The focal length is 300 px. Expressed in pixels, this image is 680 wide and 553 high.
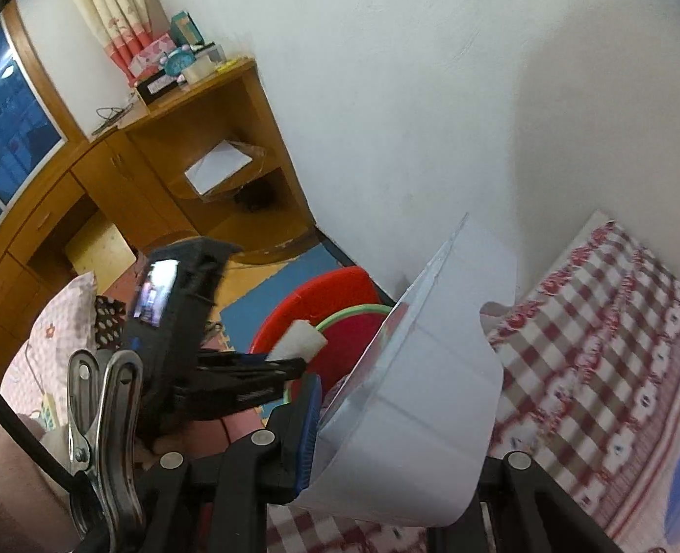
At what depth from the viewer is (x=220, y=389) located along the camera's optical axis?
14.9 cm

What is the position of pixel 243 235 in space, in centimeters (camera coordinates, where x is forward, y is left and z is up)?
(126.9, 42.1, 18.4)

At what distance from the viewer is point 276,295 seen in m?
1.174

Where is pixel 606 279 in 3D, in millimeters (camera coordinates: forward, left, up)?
(156, -193, 3)

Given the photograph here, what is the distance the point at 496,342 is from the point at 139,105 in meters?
1.383

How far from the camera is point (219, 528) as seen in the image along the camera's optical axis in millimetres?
42

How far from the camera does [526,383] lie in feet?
0.457

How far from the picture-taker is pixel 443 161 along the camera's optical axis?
368mm

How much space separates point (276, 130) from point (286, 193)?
0.300 metres

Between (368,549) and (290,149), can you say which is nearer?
(368,549)

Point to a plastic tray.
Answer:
(425, 414)

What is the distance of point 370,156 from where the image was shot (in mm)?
518

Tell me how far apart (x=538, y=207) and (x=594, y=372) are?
20.7cm

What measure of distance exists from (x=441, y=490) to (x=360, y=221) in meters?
0.729

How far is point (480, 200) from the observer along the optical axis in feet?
1.155

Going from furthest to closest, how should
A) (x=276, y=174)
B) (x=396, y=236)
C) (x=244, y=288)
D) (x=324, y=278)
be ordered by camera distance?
(x=244, y=288) → (x=276, y=174) → (x=396, y=236) → (x=324, y=278)

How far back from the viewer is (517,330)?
0.522 feet
